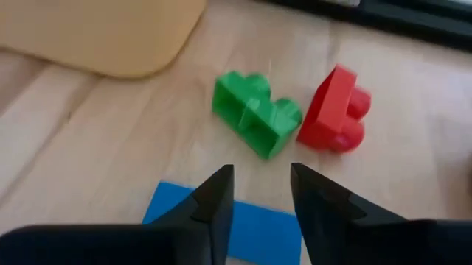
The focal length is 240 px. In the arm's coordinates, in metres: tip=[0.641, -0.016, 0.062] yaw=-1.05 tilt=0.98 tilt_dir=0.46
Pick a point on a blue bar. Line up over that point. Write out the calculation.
Blue bar: at (250, 224)
Spot straight below the gripper: (249, 204)
Error right in the image ≈ 0.000 m
Error up in the image ≈ -0.012 m
Image right, in the arm's axes = (cos(yaw), sin(yaw)) = (cos(-1.05), sin(-1.05)) = (0.498, -0.867)
Image up, in the arm's axes = (-sin(yaw), cos(yaw)) = (0.867, 0.498)
Move = error right * image right + error up * image up = 0.000 * (0.498, -0.867) + (-0.012) * (0.867, 0.498) = (-0.010, -0.006) m
Target = tip + move = (0.641, -0.016) + (-0.010, -0.006) = (0.631, -0.022) m
Length of the move = sqrt((-0.010)^2 + (-0.006)^2) = 0.012 m
Already lined up (within 0.02 m)? 0.012 < 0.02, so yes
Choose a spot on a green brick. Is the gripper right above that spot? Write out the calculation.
Green brick: at (255, 110)
Spot straight below the gripper: (249, 204)
Error right in the image ≈ 0.003 m
Error up in the image ≈ 0.055 m
Image right, in the arm's axes = (cos(yaw), sin(yaw)) = (cos(-1.05), sin(-1.05)) = (0.498, -0.867)
Image up, in the arm's axes = (-sin(yaw), cos(yaw)) = (0.867, 0.498)
Move = error right * image right + error up * image up = 0.003 * (0.498, -0.867) + 0.055 * (0.867, 0.498) = (0.049, 0.025) m
Target = tip + move = (0.641, -0.016) + (0.049, 0.025) = (0.690, 0.009) m
Length of the move = sqrt(0.049^2 + 0.025^2) = 0.055 m
Lined up (within 0.02 m)? 0.055 >= 0.02, so no
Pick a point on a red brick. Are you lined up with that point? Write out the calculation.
Red brick: at (335, 110)
Spot straight below the gripper: (249, 204)
Error right in the image ≈ 0.059 m
Error up in the image ≈ 0.059 m
Image right, in the arm's axes = (cos(yaw), sin(yaw)) = (cos(-1.05), sin(-1.05)) = (0.498, -0.867)
Image up, in the arm's axes = (-sin(yaw), cos(yaw)) = (0.867, 0.498)
Move = error right * image right + error up * image up = 0.059 * (0.498, -0.867) + 0.059 * (0.867, 0.498) = (0.081, -0.022) m
Target = tip + move = (0.641, -0.016) + (0.081, -0.022) = (0.722, -0.038) m
Length of the move = sqrt(0.081^2 + (-0.022)^2) = 0.084 m
Lined up (within 0.02 m)? 0.084 >= 0.02, so no
